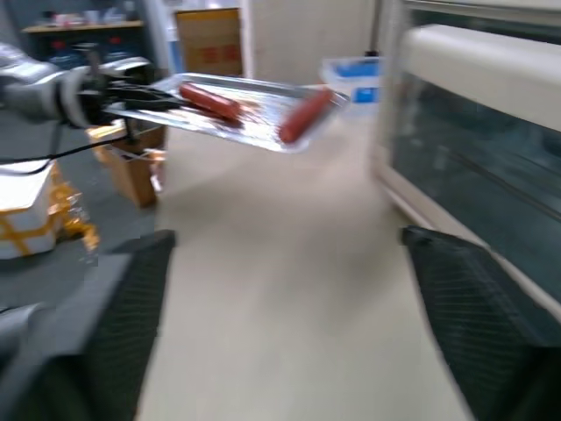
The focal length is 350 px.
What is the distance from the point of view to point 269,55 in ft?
3.08

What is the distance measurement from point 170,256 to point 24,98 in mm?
399

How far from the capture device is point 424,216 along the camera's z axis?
11.64 inches

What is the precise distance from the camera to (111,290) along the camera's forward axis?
63 millimetres

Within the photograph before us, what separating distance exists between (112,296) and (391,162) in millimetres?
304

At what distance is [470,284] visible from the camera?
7.0 cm

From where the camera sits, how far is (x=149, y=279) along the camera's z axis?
78mm

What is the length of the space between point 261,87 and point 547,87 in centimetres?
31.2

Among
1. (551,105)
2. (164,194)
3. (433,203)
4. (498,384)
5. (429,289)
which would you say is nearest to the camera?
(498,384)

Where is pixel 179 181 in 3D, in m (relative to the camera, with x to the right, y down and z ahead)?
(-0.125, -0.037, 0.449)

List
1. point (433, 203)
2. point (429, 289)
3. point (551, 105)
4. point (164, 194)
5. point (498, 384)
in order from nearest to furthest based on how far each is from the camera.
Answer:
point (498, 384)
point (429, 289)
point (551, 105)
point (433, 203)
point (164, 194)

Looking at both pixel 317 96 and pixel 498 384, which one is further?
pixel 317 96

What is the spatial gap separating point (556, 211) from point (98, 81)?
0.42 m

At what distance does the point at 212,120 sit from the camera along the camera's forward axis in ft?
1.16

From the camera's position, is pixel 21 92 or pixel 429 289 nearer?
pixel 429 289

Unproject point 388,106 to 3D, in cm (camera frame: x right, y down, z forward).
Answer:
(10.4, -9.5, 31.6)

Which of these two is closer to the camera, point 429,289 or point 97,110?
point 429,289

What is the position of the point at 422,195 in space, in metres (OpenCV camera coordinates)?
(0.125, -0.013, 0.295)

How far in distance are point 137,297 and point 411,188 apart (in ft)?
0.92

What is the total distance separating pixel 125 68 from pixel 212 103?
0.14 metres

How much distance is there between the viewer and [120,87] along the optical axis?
1.225 ft

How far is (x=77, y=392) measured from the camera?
5.7 centimetres

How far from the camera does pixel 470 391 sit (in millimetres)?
70
